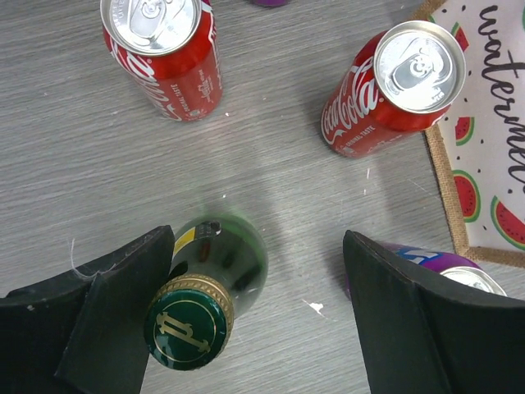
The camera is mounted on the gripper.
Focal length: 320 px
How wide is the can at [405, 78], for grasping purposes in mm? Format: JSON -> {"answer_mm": 60}
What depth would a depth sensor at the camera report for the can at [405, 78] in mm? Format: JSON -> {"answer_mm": 179}
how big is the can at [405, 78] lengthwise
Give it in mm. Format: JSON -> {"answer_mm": 116}
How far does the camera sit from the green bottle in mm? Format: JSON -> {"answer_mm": 139}
